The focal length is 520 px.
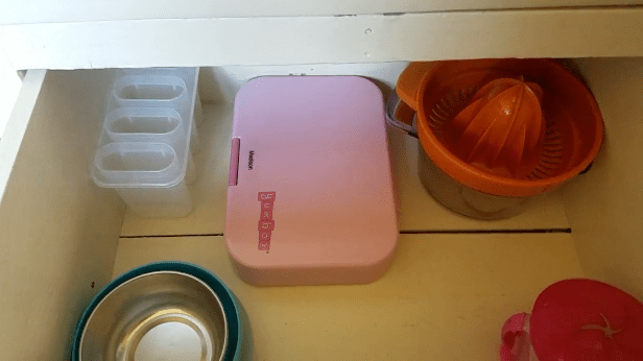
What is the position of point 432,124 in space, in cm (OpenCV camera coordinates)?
(13, -6, 60)

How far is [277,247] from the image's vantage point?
54 cm

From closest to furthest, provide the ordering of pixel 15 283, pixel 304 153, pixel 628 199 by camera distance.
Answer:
pixel 15 283 → pixel 628 199 → pixel 304 153

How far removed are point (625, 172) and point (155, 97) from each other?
525 mm

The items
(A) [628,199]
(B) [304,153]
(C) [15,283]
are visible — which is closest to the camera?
(C) [15,283]

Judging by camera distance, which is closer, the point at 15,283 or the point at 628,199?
the point at 15,283

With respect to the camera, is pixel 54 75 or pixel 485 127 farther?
pixel 485 127

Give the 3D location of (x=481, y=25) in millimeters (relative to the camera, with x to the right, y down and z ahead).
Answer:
(120, -116, 391)

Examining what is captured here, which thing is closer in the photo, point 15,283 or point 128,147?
point 15,283

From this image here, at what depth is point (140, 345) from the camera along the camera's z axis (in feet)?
1.76

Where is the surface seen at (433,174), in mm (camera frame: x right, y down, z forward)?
(130, -7, 606)

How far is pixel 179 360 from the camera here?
1.73 feet

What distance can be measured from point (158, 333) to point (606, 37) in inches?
19.6

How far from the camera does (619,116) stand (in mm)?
501

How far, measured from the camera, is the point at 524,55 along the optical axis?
41 cm

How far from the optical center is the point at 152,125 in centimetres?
62

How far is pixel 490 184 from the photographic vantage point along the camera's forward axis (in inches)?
19.4

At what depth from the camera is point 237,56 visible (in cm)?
41

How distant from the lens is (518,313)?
0.51m

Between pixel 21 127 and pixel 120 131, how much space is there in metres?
0.19

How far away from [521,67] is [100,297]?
1.67 feet

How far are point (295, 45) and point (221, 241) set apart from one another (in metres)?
0.28

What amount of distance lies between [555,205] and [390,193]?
8.3 inches
